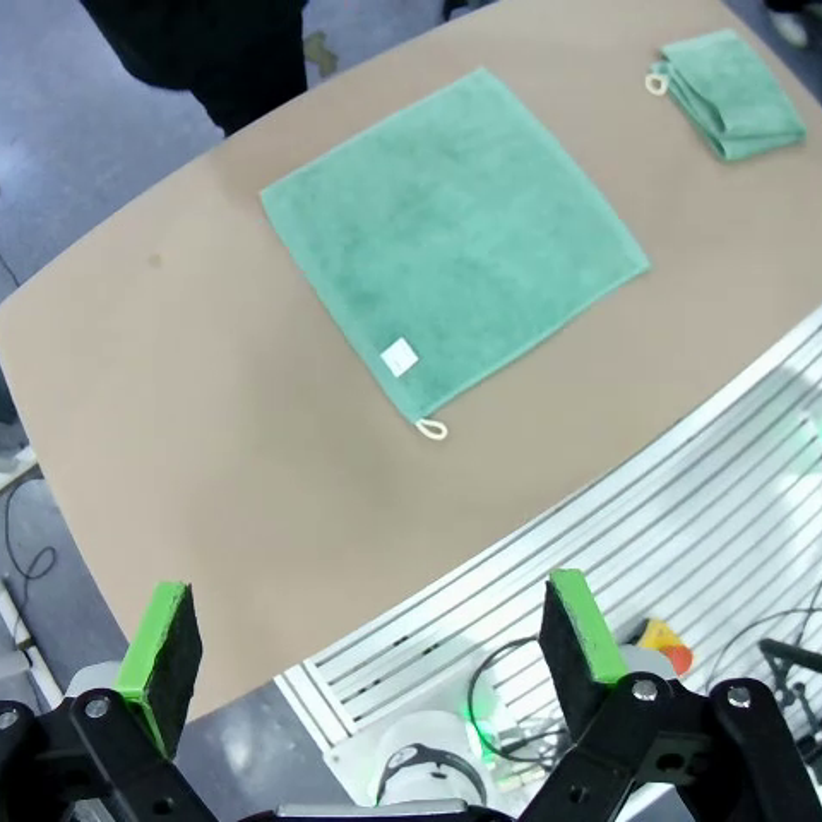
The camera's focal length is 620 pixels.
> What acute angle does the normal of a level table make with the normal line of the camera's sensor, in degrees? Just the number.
9
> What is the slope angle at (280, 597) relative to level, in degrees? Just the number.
0
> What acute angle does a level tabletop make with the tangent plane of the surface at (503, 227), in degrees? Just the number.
0
